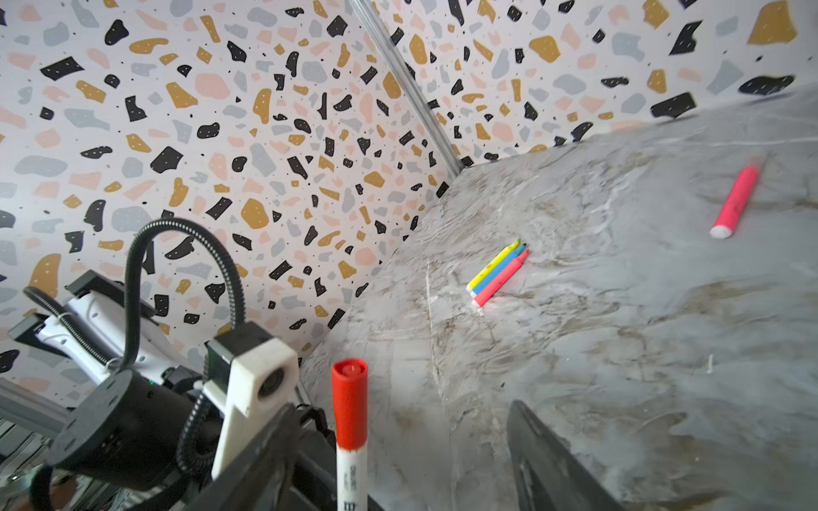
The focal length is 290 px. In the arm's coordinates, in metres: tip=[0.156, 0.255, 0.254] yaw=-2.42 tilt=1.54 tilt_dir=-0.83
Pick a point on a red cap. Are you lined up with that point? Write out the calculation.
Red cap: pixel (350, 371)
Where the gripper would land if it went straight down: below the image
Offset right in the image ≈ -0.034 m
Offset up in the image ≈ 0.038 m
Image right, in the arm's axes = (cos(yaw), sin(yaw)) = (cos(-2.42), sin(-2.42)) = (-0.751, -0.661)
Image up, in the arm's axes = (-sin(yaw), cos(yaw)) = (0.661, -0.751)
Move = offset right × image right + offset up × image up = -0.034 × (-0.751, -0.661) + 0.038 × (0.661, -0.751) = (0.051, -0.006) m
New position = tip + move = (0.156, 0.255) + (0.051, -0.006) = (0.207, 0.249) m
Length of the move = √(0.051² + (-0.006)²) = 0.051 m
Lined up (within 0.02 m)? 0.051 ≥ 0.02, so no
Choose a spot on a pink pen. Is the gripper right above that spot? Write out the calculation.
Pink pen: pixel (481, 299)
Where the gripper would land if it went straight down: below the image
Offset right in the image ≈ -0.003 m
Offset up in the image ≈ 0.301 m
Image right, in the arm's axes = (cos(yaw), sin(yaw)) = (cos(-2.42), sin(-2.42)) = (-0.751, -0.661)
Image up, in the arm's axes = (-sin(yaw), cos(yaw)) = (0.661, -0.751)
Move = offset right × image right + offset up × image up = -0.003 × (-0.751, -0.661) + 0.301 × (0.661, -0.751) = (0.201, -0.224) m
New position = tip + move = (0.156, 0.255) + (0.201, -0.224) = (0.357, 0.031) m
Length of the move = √(0.201² + (-0.224)²) = 0.301 m
Lined up (within 0.02 m)? 0.301 ≥ 0.02, so no
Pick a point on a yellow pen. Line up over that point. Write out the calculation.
Yellow pen: pixel (507, 251)
Where the gripper would land if it went straight down: below the image
Offset right in the image ≈ 0.067 m
Offset up in the image ≈ 0.366 m
Image right, in the arm's axes = (cos(yaw), sin(yaw)) = (cos(-2.42), sin(-2.42)) = (-0.751, -0.661)
Image up, in the arm's axes = (-sin(yaw), cos(yaw)) = (0.661, -0.751)
Move = offset right × image right + offset up × image up = 0.067 × (-0.751, -0.661) + 0.366 × (0.661, -0.751) = (0.192, -0.319) m
New position = tip + move = (0.156, 0.255) + (0.192, -0.319) = (0.348, -0.064) m
Length of the move = √(0.192² + (-0.319)²) = 0.372 m
Lined up before moving (within 0.02 m)? 0.372 ≥ 0.02, so no
